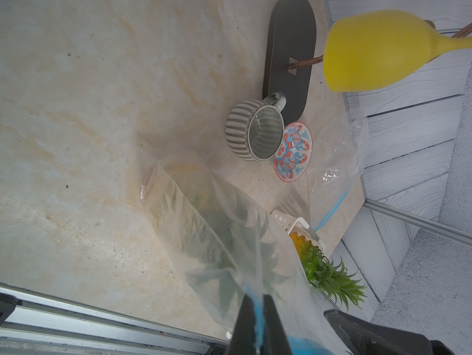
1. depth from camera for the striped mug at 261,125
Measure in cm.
35.7 cm
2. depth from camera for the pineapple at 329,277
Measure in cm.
44.9 cm
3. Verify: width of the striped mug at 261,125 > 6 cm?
Yes
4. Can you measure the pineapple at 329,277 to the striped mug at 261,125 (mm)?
344 mm
